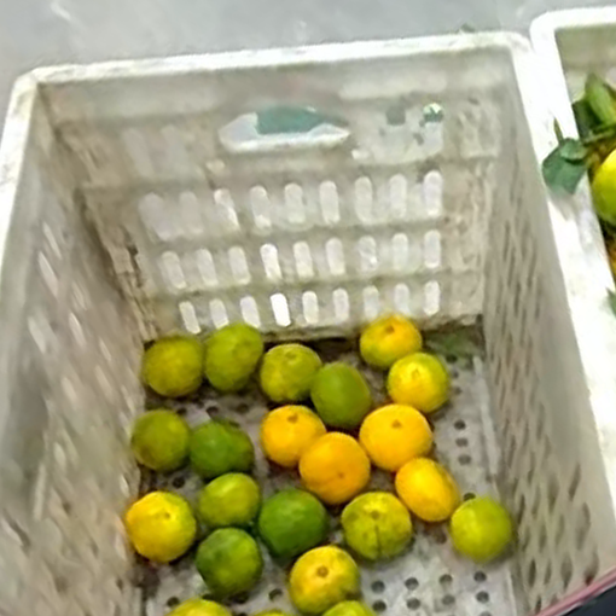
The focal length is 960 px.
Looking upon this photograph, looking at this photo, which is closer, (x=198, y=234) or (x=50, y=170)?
(x=50, y=170)

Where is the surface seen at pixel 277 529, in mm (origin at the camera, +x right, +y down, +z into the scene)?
(-24, 175, 739)

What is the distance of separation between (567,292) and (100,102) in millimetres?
358

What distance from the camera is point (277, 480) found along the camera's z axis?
0.817 m

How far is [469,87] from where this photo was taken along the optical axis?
0.686 metres

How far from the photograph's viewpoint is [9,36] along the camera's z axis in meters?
1.164

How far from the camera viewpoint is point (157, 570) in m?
0.762

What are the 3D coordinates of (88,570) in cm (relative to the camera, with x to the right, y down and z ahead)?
(-15.1, 18.3, 65.7)

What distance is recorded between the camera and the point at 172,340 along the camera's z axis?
34.35 inches

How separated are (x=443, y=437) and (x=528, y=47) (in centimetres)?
32.8

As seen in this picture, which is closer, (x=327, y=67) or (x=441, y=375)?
(x=327, y=67)

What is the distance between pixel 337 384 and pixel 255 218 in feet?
0.490

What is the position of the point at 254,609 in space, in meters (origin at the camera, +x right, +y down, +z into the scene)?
(-0.043, 0.239, 0.739)

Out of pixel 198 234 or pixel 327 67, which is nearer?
pixel 327 67

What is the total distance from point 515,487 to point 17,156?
16.53 inches

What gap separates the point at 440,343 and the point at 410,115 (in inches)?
10.19

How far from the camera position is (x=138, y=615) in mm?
750

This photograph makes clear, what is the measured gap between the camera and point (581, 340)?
0.496 m

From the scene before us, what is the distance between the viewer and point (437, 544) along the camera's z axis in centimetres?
75.6

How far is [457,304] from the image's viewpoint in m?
0.863

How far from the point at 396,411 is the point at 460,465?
0.247 ft
